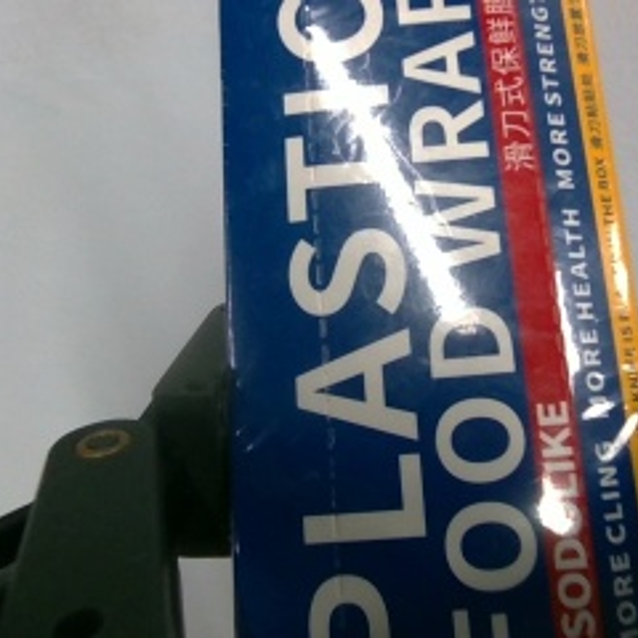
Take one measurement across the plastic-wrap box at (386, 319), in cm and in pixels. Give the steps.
Real size ≈ 5.5 cm
Edge pixels: (231, 323), (635, 313)
Apparent size = √((635 - 231)² + (323 - 313)²) = 404 px
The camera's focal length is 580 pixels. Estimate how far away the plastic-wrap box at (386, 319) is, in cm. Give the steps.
Depth = focal length · real size / apparent size = 580 · 5.5 / 404 = 7.9 cm
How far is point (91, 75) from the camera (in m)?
0.16
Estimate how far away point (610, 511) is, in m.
0.07
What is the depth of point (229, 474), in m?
0.08
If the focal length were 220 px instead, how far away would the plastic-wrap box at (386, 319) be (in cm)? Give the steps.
Depth = focal length · real size / apparent size = 220 · 5.5 / 404 = 3.0 cm
